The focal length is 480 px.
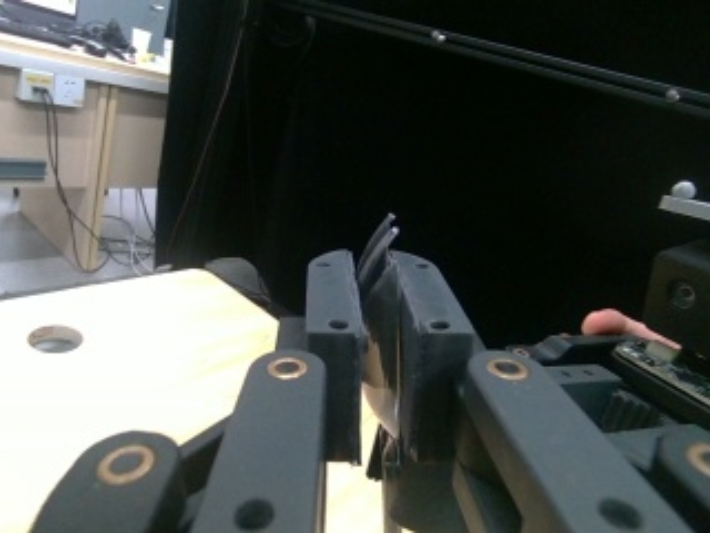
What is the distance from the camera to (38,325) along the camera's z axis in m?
0.457

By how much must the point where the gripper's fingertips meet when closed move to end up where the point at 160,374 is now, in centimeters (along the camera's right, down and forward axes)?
(-19.1, 9.9, 34.1)

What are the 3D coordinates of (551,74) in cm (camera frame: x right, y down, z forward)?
(39.0, -38.4, 98.8)

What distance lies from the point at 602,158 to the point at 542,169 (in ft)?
0.375

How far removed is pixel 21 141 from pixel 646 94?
4.941 ft

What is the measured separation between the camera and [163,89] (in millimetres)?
1512

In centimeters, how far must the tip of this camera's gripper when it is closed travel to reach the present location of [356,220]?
125.5

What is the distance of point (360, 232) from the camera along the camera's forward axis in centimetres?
135.8

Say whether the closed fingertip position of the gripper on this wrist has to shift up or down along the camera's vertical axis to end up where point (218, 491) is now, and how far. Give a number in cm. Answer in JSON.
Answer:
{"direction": "down", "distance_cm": 1.7}

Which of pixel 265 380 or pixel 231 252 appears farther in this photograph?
pixel 231 252

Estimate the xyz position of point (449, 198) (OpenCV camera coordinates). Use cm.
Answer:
(22.8, -16.6, 119.7)

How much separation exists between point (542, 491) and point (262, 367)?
3.9 centimetres

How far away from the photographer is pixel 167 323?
1.745 ft

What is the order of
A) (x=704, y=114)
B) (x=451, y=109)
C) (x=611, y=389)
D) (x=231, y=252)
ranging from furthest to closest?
1. (x=231, y=252)
2. (x=451, y=109)
3. (x=704, y=114)
4. (x=611, y=389)

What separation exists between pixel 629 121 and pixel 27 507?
108.8 cm

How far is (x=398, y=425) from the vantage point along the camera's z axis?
8.9cm

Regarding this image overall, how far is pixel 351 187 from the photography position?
135.0 cm

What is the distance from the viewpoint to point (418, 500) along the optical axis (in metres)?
0.085

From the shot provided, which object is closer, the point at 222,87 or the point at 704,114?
the point at 704,114

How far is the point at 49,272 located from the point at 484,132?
1.405m

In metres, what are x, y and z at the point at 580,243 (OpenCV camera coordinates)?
(0.472, -0.049, 1.049)

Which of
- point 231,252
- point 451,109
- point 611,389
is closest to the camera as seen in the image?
point 611,389

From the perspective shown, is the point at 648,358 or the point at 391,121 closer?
the point at 648,358

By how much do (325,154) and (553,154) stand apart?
61.4cm

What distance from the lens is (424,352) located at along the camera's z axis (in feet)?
0.259

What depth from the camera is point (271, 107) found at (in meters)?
1.444

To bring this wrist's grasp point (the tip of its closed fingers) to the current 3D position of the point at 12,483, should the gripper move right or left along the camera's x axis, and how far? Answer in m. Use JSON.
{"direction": "left", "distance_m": 0.236}
